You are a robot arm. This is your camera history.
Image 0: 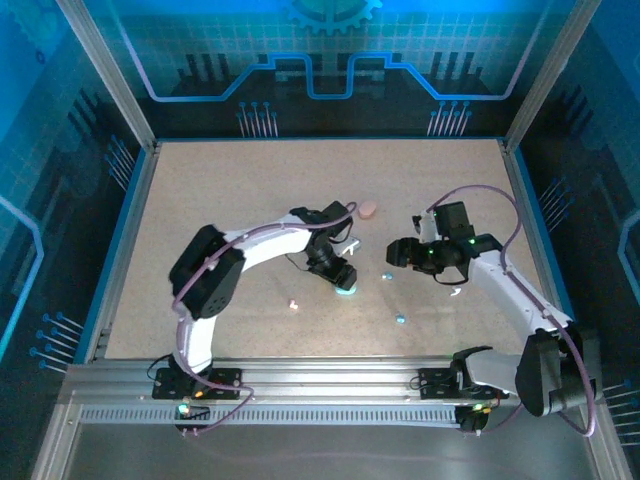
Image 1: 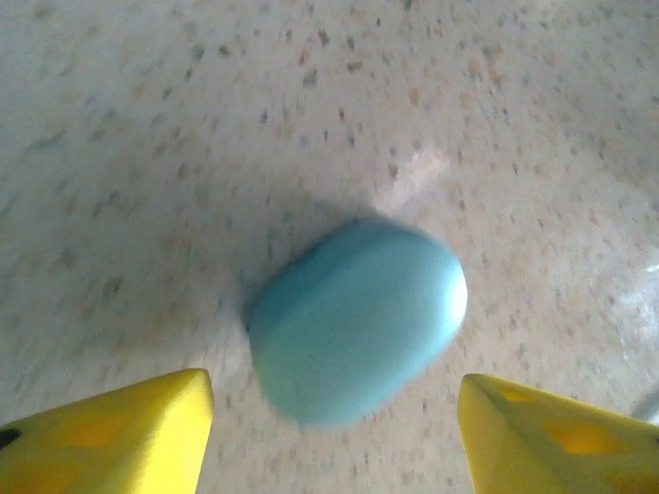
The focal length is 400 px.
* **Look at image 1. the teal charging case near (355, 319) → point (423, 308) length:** 1.8 cm
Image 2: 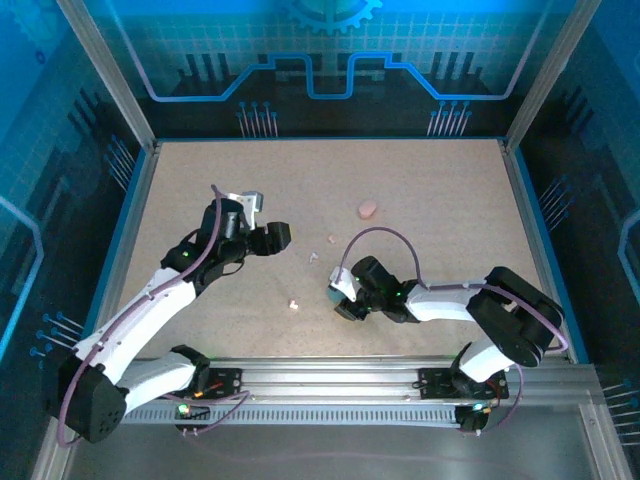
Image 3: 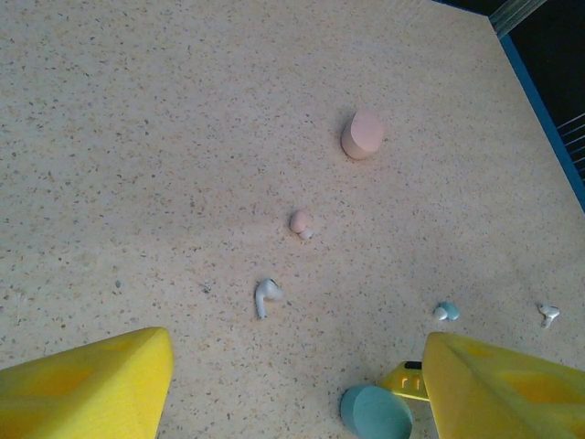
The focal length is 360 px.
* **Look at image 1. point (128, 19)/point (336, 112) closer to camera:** point (128, 19)
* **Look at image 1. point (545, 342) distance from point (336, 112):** 12.8 cm
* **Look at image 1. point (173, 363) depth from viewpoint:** 11.0 cm
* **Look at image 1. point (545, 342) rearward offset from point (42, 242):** 7.2 cm
